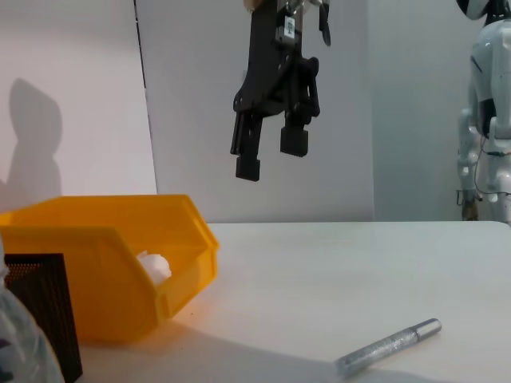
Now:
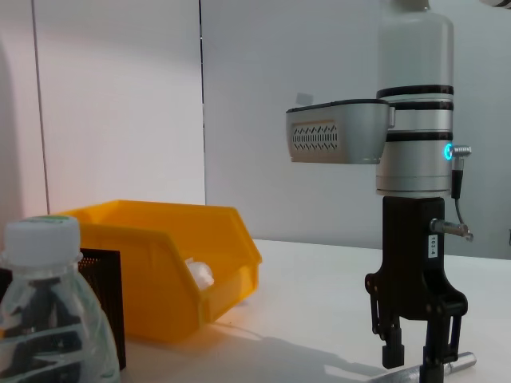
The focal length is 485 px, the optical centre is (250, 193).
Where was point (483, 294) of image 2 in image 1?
[440, 257]
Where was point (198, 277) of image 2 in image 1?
[153, 271]
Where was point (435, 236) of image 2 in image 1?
moved
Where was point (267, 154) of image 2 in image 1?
[216, 136]
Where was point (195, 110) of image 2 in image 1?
[136, 95]
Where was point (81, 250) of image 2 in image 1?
[20, 255]
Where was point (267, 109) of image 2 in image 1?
[213, 89]
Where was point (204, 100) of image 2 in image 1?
[145, 84]
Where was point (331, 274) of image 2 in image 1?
[291, 253]
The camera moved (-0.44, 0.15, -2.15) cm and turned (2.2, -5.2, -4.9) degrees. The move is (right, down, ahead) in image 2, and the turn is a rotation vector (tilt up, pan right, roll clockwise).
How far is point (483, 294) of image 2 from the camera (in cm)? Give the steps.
Match in image 1: (440, 257)
Lens distortion: small
With the camera's turn undone = (440, 257) rotated by (-2.2, 5.2, 4.9) degrees = (487, 298)
Shift in x = 487 - 483 = 4 px, too small to triangulate
Depth by eye ≈ 61.0 cm
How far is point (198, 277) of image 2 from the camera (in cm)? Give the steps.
Match in image 1: (153, 271)
Lens distortion: small
With the camera's turn undone = (153, 271) rotated by (-2.2, 5.2, 4.9) degrees = (191, 282)
Shift in x = 191 - 198 = -7 px, too small to triangulate
Depth by eye ≈ 54.3 cm
